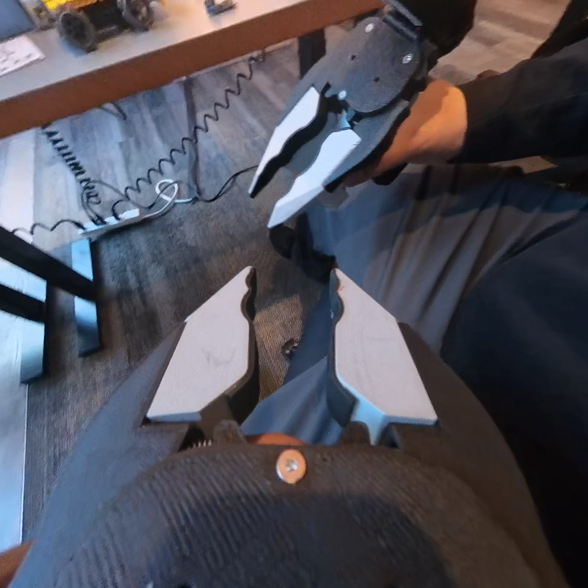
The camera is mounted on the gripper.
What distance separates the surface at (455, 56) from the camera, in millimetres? Around 1511 millimetres.
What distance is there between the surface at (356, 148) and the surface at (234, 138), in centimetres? Looks like 147.0 centimetres.
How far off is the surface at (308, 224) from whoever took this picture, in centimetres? Approximately 39.5 centimetres.
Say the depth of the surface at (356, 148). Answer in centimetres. The depth is 17.7 centimetres.
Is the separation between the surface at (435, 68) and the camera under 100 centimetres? No.
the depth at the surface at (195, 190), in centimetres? The surface at (195, 190) sits about 120.5 centimetres away.
